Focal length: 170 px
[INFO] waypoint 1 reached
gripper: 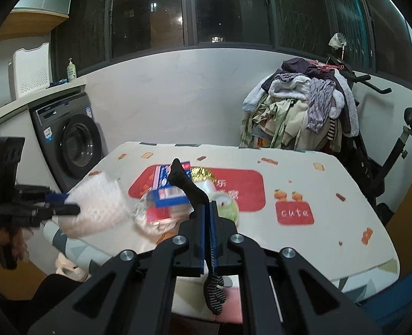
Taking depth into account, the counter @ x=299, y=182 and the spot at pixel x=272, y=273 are 0.436 m apart.
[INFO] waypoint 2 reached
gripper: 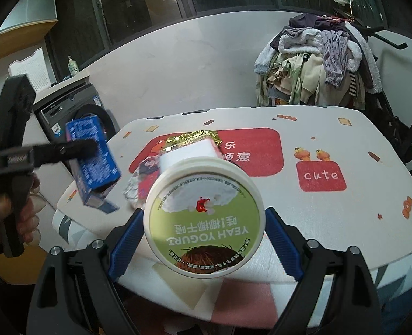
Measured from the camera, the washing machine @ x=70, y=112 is 0.783 m away.
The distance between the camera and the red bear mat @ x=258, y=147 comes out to 0.349 m.
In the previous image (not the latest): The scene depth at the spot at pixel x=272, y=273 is 0.065 m.
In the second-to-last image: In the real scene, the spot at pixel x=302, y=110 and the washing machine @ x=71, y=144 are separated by 1.542 m, point to point.
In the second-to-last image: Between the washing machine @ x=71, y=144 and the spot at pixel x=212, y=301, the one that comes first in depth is the spot at pixel x=212, y=301.
